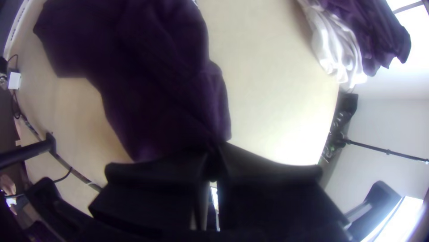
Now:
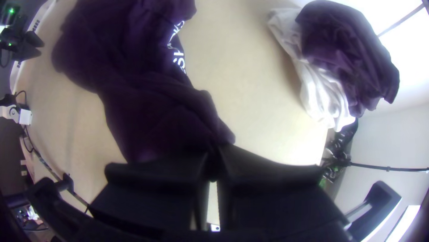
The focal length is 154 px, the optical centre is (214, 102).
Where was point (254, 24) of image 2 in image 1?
out of view
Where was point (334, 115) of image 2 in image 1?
[347, 67]
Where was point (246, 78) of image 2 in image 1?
[255, 16]
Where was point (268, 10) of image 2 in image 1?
out of view
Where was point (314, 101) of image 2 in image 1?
[327, 49]
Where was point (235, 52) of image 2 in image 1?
out of view
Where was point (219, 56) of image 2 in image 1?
out of view
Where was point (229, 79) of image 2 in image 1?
[238, 15]
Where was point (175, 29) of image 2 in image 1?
out of view
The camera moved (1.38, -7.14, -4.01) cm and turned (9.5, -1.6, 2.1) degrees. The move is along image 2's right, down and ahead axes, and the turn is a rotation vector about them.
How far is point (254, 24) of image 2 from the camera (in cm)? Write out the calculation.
Match in image 1: out of view, so can't triangulate
Estimated depth ≈ 33.9 cm
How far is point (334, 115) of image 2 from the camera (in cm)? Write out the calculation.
Match in image 1: (347, 67)
Lens distortion: too large to triangulate
Estimated depth ≈ 25.8 cm
